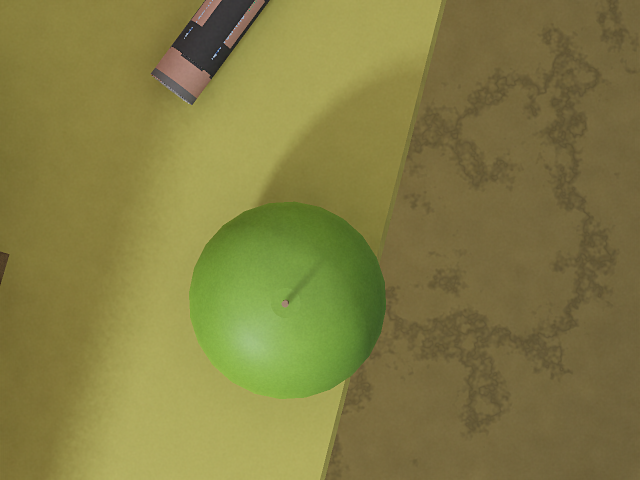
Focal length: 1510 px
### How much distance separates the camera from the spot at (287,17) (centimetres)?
62.2 cm

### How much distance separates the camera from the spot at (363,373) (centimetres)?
136.0 cm

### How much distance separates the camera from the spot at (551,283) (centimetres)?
136.0 cm

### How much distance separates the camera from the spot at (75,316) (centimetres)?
62.1 cm

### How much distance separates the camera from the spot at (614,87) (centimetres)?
136.2 cm

